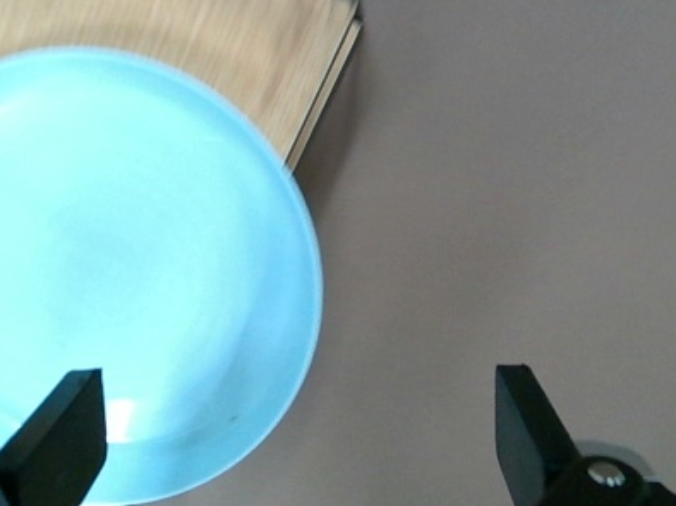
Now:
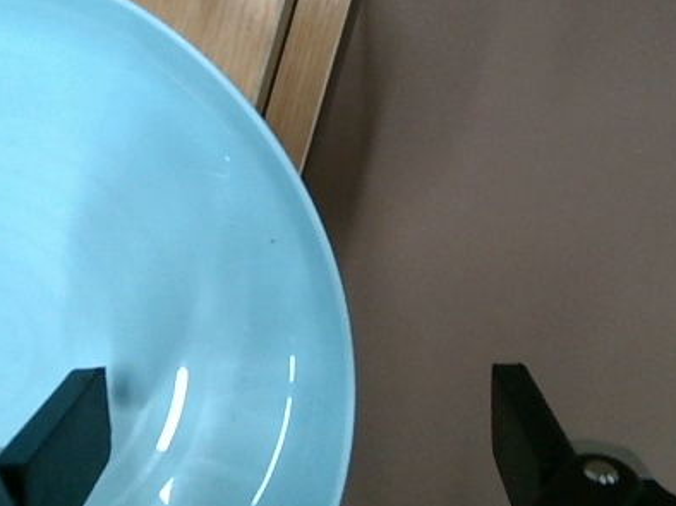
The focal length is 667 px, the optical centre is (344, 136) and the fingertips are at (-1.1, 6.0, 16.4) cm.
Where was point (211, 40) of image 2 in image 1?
[266, 118]
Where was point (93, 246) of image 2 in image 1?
[182, 228]
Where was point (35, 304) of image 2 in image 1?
[143, 251]
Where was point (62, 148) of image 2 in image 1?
[173, 168]
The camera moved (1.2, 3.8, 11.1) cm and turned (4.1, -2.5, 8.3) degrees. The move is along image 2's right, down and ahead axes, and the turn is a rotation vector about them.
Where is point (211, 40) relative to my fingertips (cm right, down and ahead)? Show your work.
Match in image 1: (266, 118)
Lens distortion: small
Corrected for the turn = (266, 118) rotated by (-4.1, 2.5, -8.3) degrees = (297, 175)
Parallax in y = 175 - 40 = 135 px
Pixels from centre = 175 - 136 = 39 px
Depth = (focal length · move down - pixels from centre · move ahead) / parallax = (667 · 3.8 - 39 · 11.1) / 135 = (2534.6 - 432.9) / 135 = 2101.7 / 135 = 15.6 cm
Right of the camera = (x - centre x) · depth / focal length = (211 - 344) · 15.6 / 667 = -3.1 cm
Down from the camera = (y - centre y) · depth / focal length = (40 - 136) · 15.6 / 667 = -2.2 cm
Offset = (right, down, depth) - fingertips = (-3.1, -2.2, 15.6) - (-1.1, 6.0, 16.4) = (-2.0, -8.2, -0.8) cm
Would closing now pinch that exact spot? no
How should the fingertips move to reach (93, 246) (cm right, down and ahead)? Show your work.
Match in image 1: (182, 228)
Lens distortion: small
Corrected for the turn = (182, 228) rotated by (-4.1, 2.5, -8.3) degrees = (229, 297)
Parallax in x = 229 - 93 = 136 px
Pixels from centre = 229 - 344 = -115 px
Depth = (focal length · move right - pixels from centre · move ahead) / parallax = (667 · 1.2 - (-115) · 11.1) / 136 = (800.4 - (-1276.5)) / 136 = 2076.9 / 136 = 15.3 cm
Right of the camera = (x - centre x) · depth / focal length = (93 - 344) · 15.3 / 667 = -5.8 cm
Down from the camera = (y - centre y) · depth / focal length = (246 - 136) · 15.3 / 667 = 2.5 cm
Offset = (right, down, depth) - fingertips = (-5.8, 2.5, 15.3) - (-1.1, 6.0, 16.4) = (-4.7, -3.5, -1.1) cm
Would closing now pinch that exact spot? no
